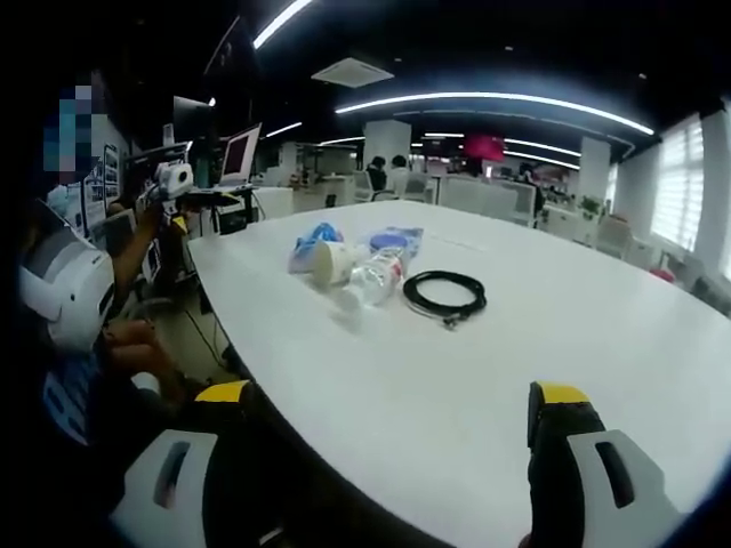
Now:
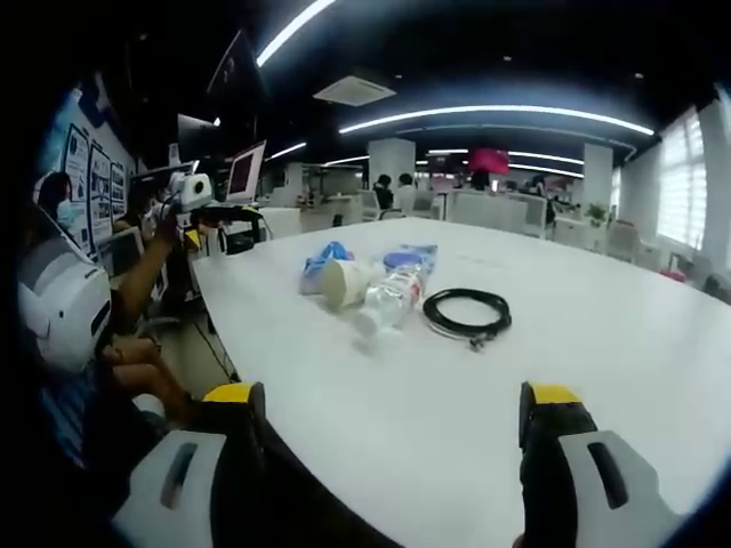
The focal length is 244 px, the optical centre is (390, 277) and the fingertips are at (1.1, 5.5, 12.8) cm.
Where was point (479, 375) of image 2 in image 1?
[455, 353]
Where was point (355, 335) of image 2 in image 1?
[340, 312]
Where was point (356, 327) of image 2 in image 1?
[341, 304]
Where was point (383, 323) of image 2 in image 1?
[365, 301]
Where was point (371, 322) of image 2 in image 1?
[355, 300]
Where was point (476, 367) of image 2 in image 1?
[452, 345]
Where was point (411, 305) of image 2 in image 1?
[392, 285]
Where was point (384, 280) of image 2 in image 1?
[368, 261]
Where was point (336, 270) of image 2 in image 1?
[324, 250]
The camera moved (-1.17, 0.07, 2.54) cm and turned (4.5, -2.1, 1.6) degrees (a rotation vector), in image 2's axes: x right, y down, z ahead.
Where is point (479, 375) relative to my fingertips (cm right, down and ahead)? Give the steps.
Same point in image 1: (455, 353)
Lens distortion: too large to triangulate
Depth by eye ≈ 22.5 cm
Right of the camera ≈ 9.1 cm
Down from the camera ≈ 10.0 cm
From the fingertips = (right, down, depth) − fingertips = (9.1, 10.0, 22.5) − (1.1, 5.5, 12.8) = (8.0, 4.5, 9.7) cm
Between the fingers? no
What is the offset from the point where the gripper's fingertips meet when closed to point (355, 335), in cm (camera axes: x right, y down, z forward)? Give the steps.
Same point in image 1: (340, 312)
Lens distortion: small
With the camera's turn undone = (340, 312) rotated by (-4.5, 2.1, -1.6) degrees = (350, 333)
Disparity in x = 350 − 355 = -5 px, too small to triangulate
Depth by eye ≈ 29.5 cm
Right of the camera = (x − centre x) × depth ÷ focal length = (355 − 390) × 29.5 ÷ 244 = -4.2 cm
Down from the camera = (y − centre y) × depth ÷ focal length = (335 − 277) × 29.5 ÷ 244 = 7.0 cm
From the fingertips = (right, down, depth) − fingertips = (-4.2, 7.0, 29.5) − (1.1, 5.5, 12.8) = (-5.3, 1.5, 16.7) cm
Between the fingers? no
